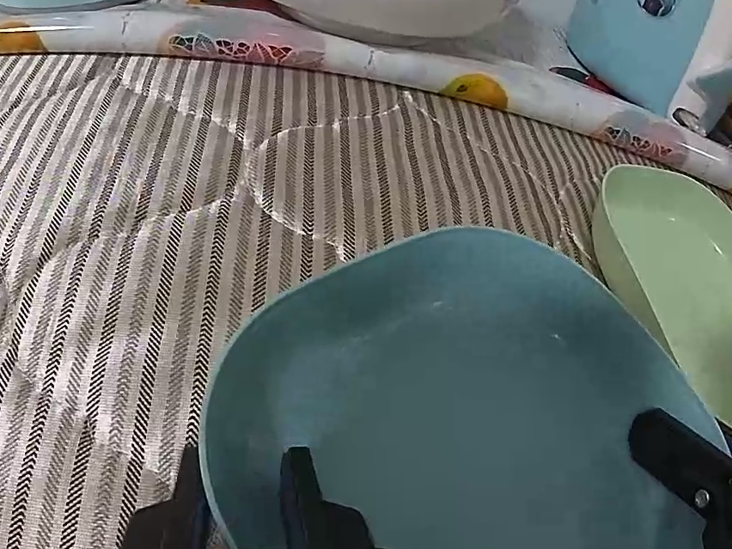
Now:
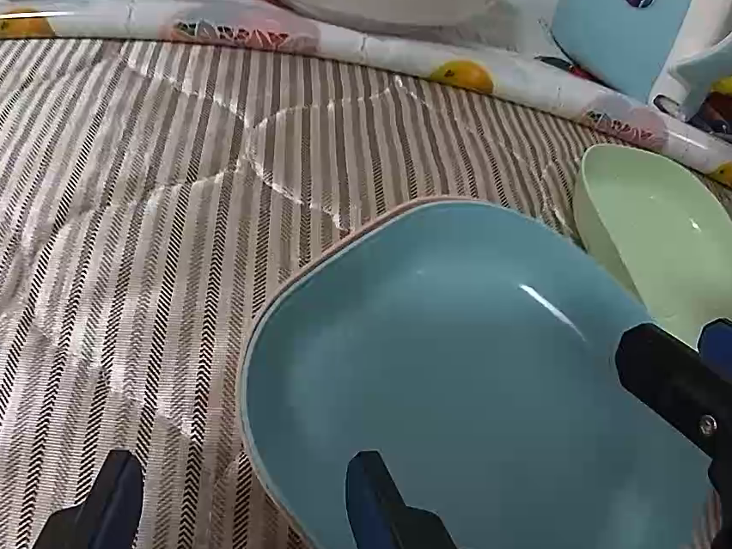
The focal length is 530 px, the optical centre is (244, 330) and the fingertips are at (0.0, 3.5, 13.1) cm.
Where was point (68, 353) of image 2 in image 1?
[52, 400]
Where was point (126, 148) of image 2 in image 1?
[117, 173]
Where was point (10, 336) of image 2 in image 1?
out of view
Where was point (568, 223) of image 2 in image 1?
[587, 249]
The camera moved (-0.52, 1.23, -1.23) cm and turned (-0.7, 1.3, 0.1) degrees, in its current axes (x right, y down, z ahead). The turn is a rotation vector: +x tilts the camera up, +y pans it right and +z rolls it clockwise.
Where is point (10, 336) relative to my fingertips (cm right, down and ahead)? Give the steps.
Same point in image 1: out of view, so can't triangulate
Depth by eye ≈ 16.6 cm
Right of the camera ≈ -7.9 cm
Down from the camera ≈ 0.2 cm
Offset = (right, down, depth) - fingertips = (-7.9, 0.2, 16.6) - (0.0, 3.5, 13.1) = (-7.9, -3.3, 3.5) cm
Would closing now pinch that exact spot? no
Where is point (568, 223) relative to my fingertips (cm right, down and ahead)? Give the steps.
Same point in image 1: (587, 249)
Lens distortion: too large to triangulate
Depth by eye ≈ 22.0 cm
Right of the camera ≈ 15.9 cm
Down from the camera ≈ -5.2 cm
Offset = (right, down, depth) - fingertips = (15.9, -5.2, 22.0) - (0.0, 3.5, 13.1) = (15.9, -8.7, 8.9) cm
Would closing now pinch that exact spot? no
